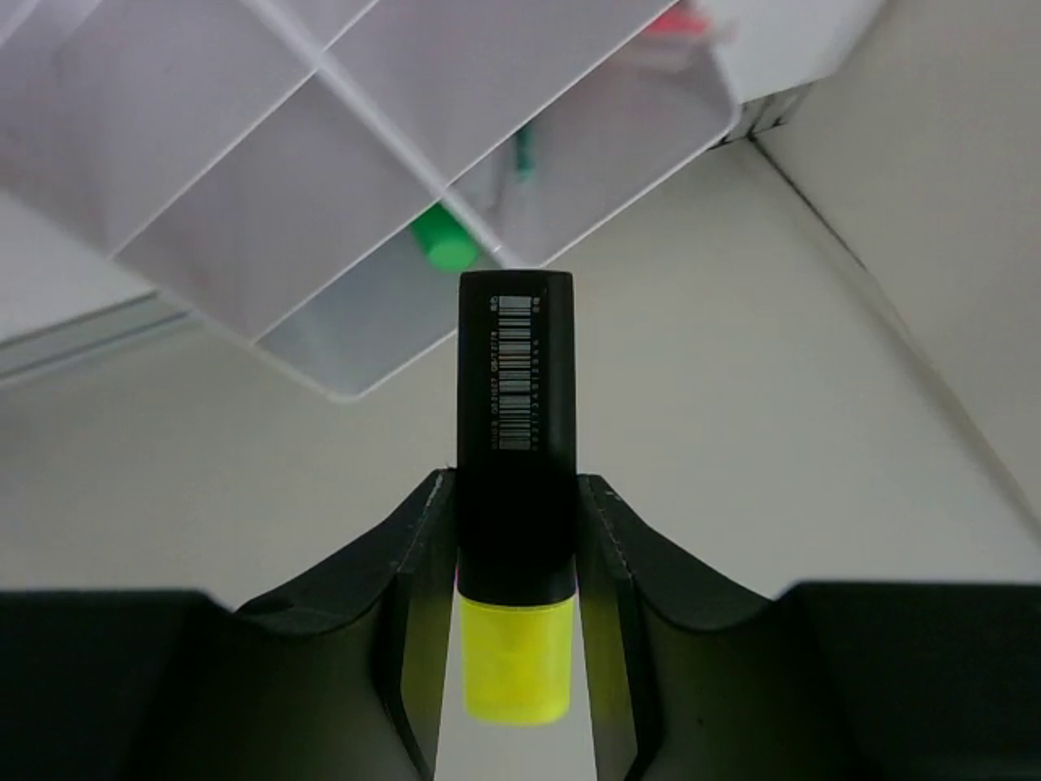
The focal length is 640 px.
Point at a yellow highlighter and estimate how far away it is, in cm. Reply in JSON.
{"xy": [514, 479], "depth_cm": 13.2}
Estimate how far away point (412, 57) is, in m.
0.216
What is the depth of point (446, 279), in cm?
26.2
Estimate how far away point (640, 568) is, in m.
0.084
